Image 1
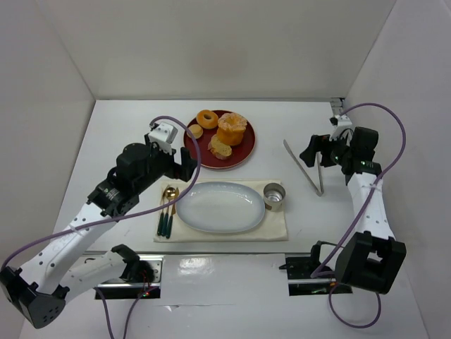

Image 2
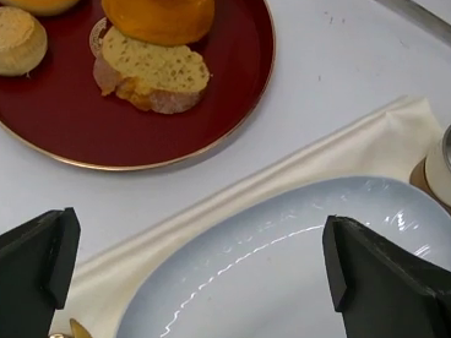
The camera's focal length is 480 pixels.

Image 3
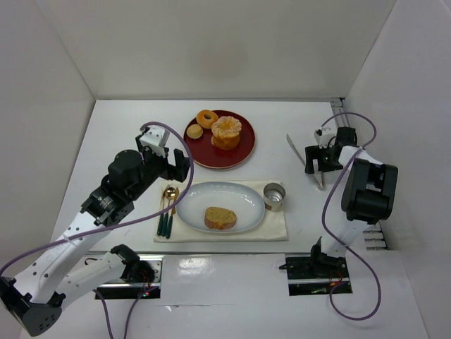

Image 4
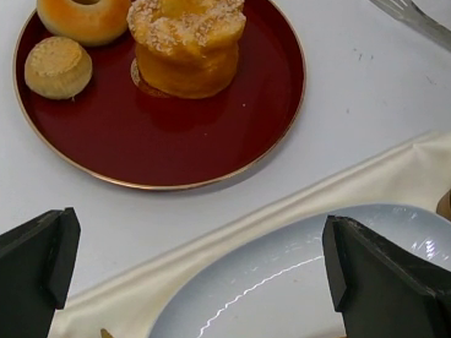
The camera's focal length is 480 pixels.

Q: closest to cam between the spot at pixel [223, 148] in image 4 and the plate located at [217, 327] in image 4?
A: The plate located at [217, 327] in image 4
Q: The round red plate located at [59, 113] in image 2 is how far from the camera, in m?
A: 0.443 m
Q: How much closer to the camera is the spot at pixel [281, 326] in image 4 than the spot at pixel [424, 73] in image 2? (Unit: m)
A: 0.128 m
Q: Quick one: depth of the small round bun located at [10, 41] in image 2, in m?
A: 0.421 m
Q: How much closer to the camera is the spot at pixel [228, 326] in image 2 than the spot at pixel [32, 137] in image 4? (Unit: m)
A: 0.080 m
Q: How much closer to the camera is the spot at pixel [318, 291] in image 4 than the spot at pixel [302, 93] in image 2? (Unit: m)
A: 0.076 m
